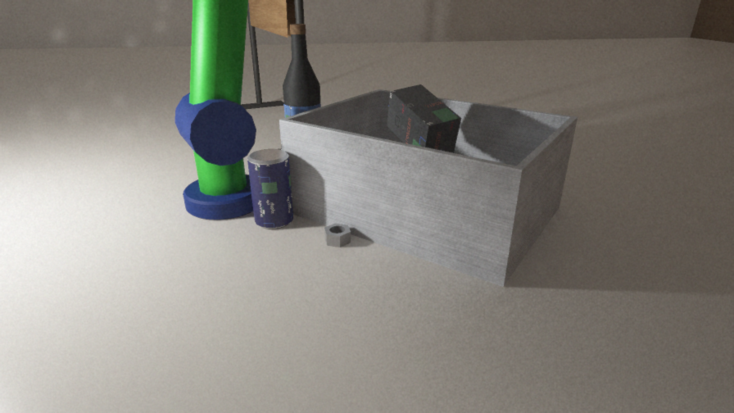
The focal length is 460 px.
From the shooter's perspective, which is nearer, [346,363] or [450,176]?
[346,363]

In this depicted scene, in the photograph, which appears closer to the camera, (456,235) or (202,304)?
(202,304)

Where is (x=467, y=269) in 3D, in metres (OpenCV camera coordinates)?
(0.141, 0.088, 0.645)

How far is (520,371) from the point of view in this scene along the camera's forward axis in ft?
1.592

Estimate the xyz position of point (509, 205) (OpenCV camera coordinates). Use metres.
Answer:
(0.179, -0.002, 0.573)

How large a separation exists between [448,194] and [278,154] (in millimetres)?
291

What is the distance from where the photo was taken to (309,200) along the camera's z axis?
0.780m

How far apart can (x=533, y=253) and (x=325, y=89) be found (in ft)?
4.237

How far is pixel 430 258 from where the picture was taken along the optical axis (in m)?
0.676

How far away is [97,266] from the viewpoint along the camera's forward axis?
0.665 m

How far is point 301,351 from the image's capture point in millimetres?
511

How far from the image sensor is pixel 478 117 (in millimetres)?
861

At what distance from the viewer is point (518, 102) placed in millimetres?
1602

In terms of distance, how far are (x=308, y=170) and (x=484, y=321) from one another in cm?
37.0

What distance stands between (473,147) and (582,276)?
338 mm

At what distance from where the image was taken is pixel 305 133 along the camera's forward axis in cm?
72.9

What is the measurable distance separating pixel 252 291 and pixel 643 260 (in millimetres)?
571

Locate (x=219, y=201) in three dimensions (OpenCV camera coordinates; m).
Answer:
(-0.253, -0.009, 0.786)

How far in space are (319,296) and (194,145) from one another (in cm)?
32.8

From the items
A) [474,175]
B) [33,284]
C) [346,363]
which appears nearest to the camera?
[346,363]

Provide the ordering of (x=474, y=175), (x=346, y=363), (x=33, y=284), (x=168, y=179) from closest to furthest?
(x=346, y=363), (x=474, y=175), (x=33, y=284), (x=168, y=179)

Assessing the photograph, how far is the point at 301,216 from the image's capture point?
80.7 cm
